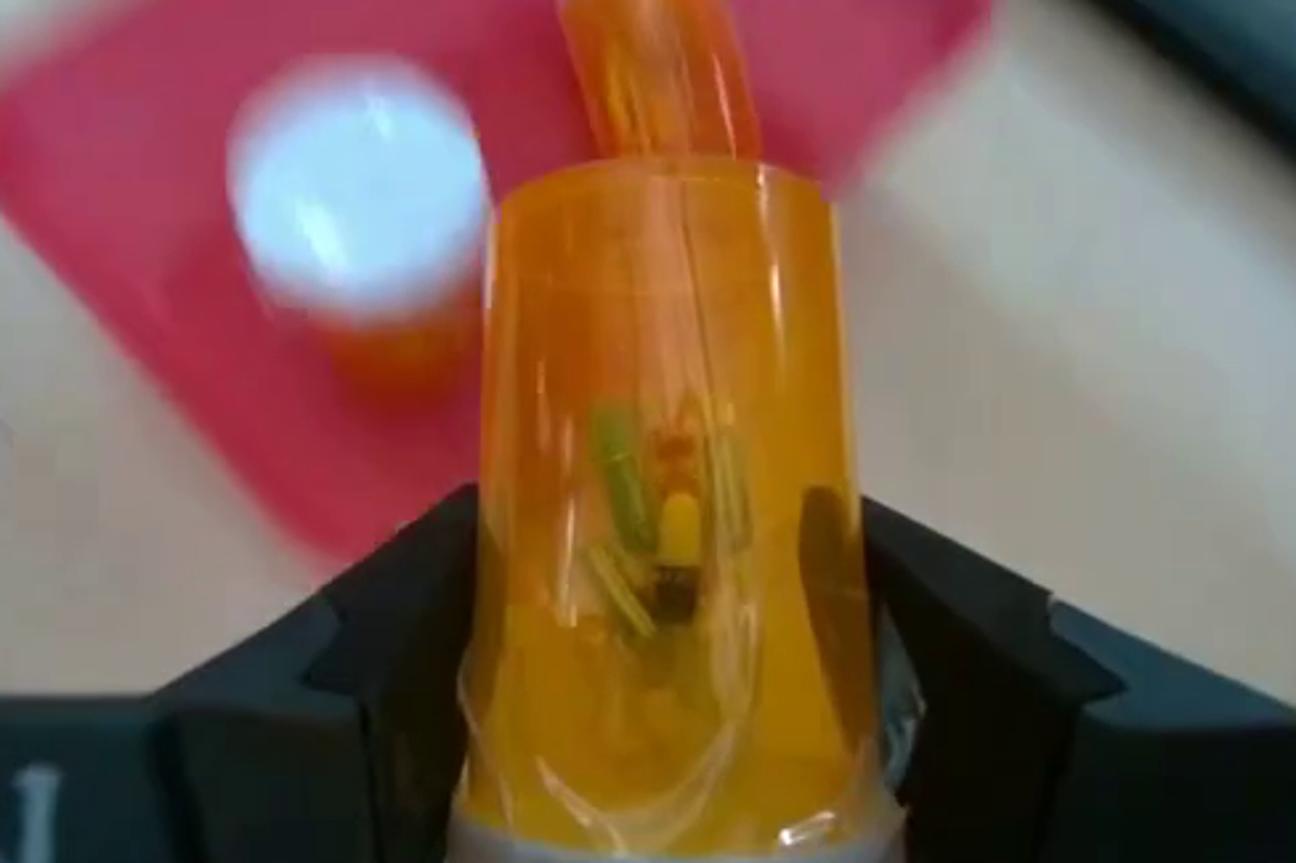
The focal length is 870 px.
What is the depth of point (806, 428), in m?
0.085
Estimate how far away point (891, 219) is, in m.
0.241
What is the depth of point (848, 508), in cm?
8.7
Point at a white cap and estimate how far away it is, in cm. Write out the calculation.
Location: (357, 160)
Endpoints: (229, 188), (487, 188)
Span in pixels = 487 - 229 = 258 px
Actual span ≈ 4.5 cm
Distance from the camera = focal length * actual span / span in pixels = 870 * 4.5 / 258 = 15.2 cm
